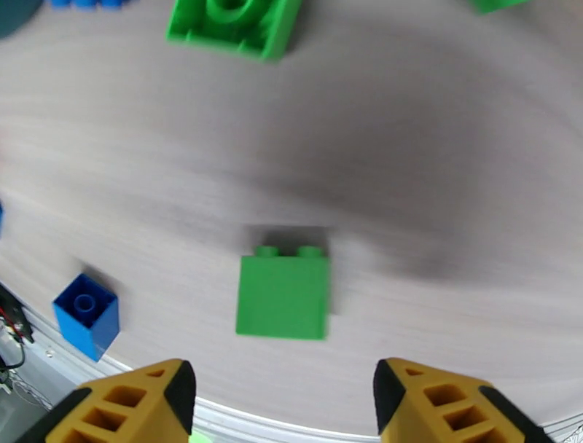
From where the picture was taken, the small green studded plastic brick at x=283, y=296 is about 10.3 centimeters away.
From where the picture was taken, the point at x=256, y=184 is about 10.8 centimeters away.
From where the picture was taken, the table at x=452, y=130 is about 8.6 centimeters away.
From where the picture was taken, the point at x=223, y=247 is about 12.3 centimeters away.
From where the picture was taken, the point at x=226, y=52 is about 8.8 centimeters away.
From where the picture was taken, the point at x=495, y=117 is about 8.0 centimeters away.
